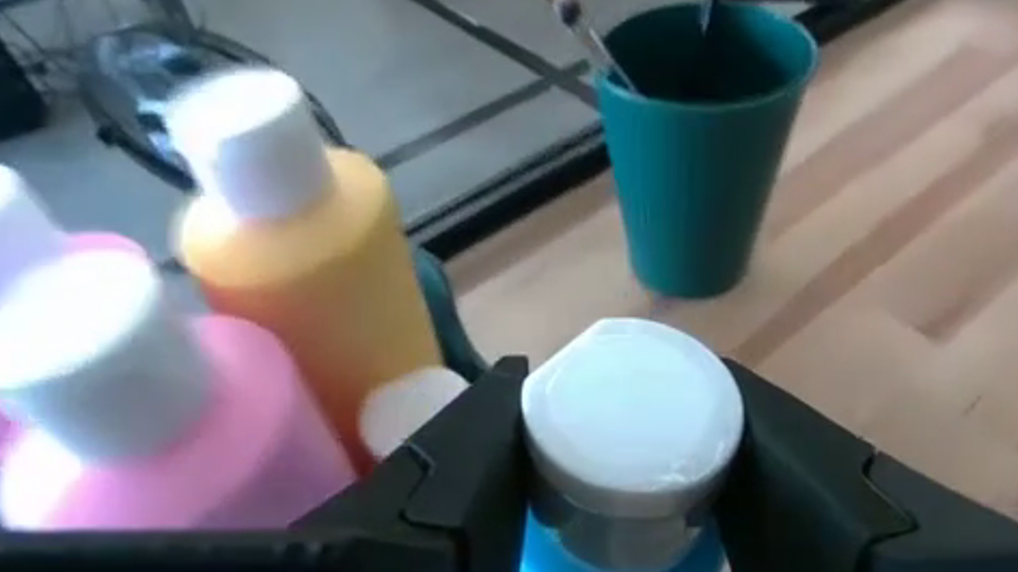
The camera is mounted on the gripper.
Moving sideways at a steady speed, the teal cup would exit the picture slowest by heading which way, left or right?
Left

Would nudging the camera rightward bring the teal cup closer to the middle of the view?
Yes

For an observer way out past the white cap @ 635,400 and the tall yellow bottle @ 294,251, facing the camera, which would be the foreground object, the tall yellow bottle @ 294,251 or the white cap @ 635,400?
The tall yellow bottle

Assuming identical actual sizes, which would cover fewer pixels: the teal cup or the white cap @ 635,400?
The teal cup

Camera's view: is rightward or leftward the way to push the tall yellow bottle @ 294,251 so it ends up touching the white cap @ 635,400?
Rightward

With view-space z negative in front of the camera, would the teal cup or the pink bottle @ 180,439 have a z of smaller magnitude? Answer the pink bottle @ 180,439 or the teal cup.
The pink bottle

